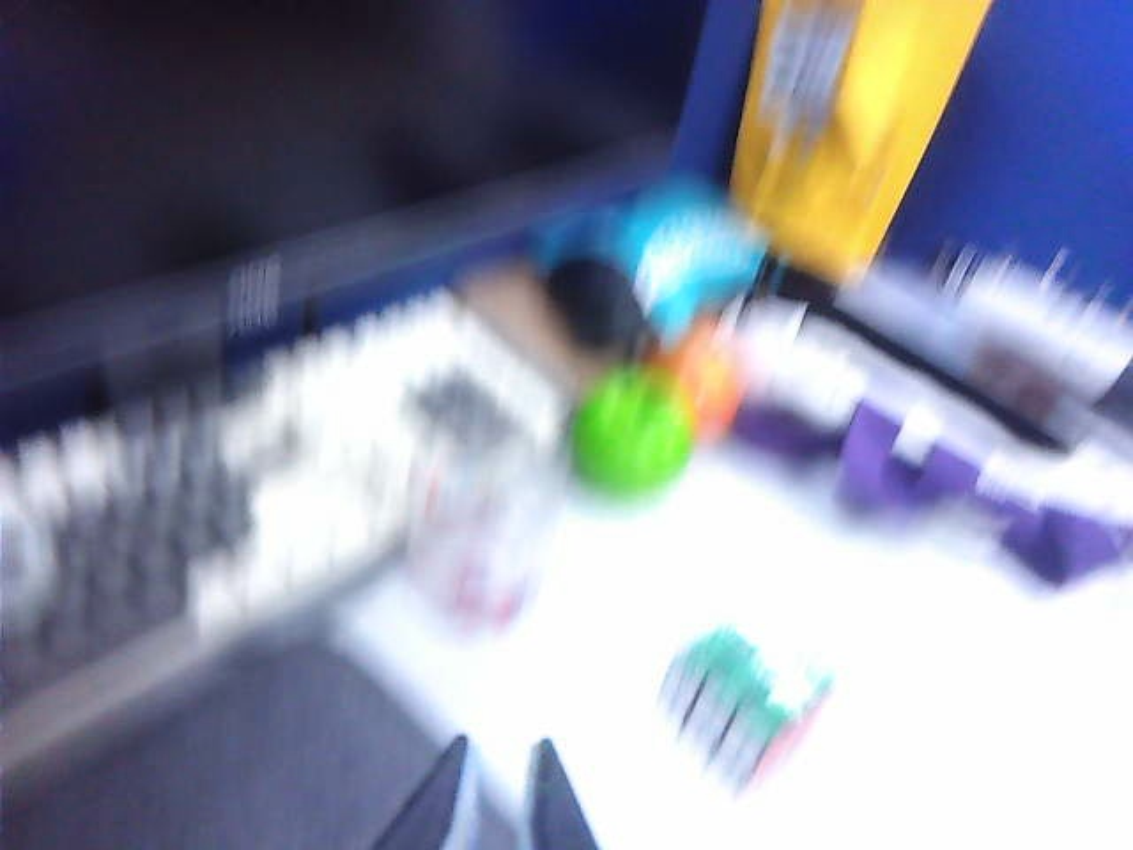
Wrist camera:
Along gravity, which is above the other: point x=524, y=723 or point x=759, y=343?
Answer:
Point x=759, y=343.
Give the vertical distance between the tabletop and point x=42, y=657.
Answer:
4 centimetres.
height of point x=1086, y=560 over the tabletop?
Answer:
4 centimetres.
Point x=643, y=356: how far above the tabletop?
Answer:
5 centimetres.
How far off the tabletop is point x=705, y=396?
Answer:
5 centimetres.
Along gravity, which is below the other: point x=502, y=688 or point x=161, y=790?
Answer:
Point x=502, y=688.
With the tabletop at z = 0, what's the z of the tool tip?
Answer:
27 centimetres.
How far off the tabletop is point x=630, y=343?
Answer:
5 centimetres.
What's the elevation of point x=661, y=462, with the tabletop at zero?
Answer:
4 centimetres.
